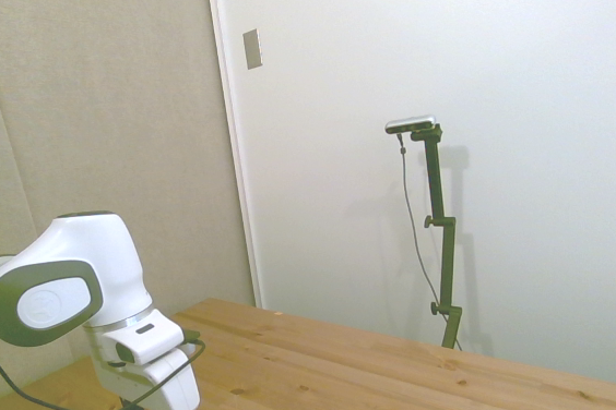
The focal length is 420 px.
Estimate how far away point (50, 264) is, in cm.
44.3
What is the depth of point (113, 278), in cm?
49.1
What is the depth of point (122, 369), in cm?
55.2
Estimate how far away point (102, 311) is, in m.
0.488
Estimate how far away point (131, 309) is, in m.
0.506
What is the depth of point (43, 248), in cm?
45.6
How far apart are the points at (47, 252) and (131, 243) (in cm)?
9.4
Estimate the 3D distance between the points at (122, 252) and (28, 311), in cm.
11.8
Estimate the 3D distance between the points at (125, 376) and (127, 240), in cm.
18.0
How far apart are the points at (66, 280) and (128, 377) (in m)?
0.168
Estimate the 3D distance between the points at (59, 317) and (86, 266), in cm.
6.0
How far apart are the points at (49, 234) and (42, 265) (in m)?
0.048
